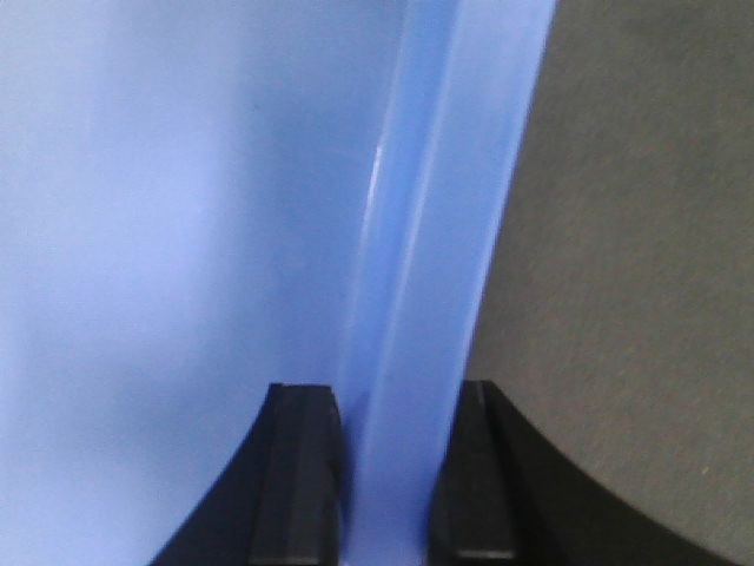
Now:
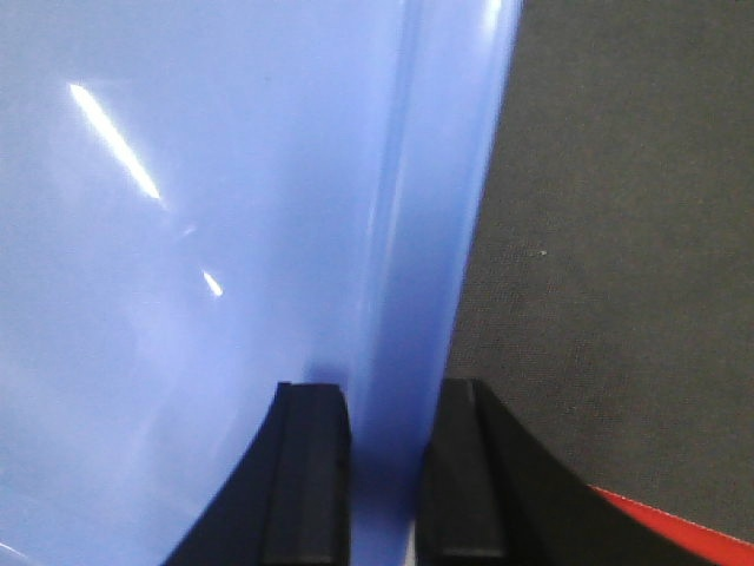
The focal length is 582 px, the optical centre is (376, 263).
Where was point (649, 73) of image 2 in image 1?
[696, 140]
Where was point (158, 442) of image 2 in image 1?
out of view
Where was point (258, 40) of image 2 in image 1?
out of view
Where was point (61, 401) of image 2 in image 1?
out of view
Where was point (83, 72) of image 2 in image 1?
out of view
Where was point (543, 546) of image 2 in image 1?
on the gripper
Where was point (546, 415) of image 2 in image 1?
out of view
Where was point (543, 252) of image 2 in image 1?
hidden
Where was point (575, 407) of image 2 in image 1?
out of view
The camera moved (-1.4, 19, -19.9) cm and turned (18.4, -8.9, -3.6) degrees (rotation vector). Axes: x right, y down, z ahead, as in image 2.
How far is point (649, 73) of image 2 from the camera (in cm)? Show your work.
In image 1: (696, 140)
Lens distortion: small
Corrected for the turn = (696, 140) rotated by (-18.4, 8.9, 3.6) degrees = (824, 352)
Shift in y = 352 - 73 = 279 px
Pixels from centre = 352 - 263 = 89 px
Depth = (focal length * move down - pixels from centre * move ahead) / shift = (582 * 19 - 89 * (-19.9)) / 279 = (11058 - (-1771.1)) / 279 = 12829.1 / 279 = 46.0 cm
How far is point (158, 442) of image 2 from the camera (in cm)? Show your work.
In image 1: out of view, so can't triangulate
Depth by eye ≈ 15.9 cm
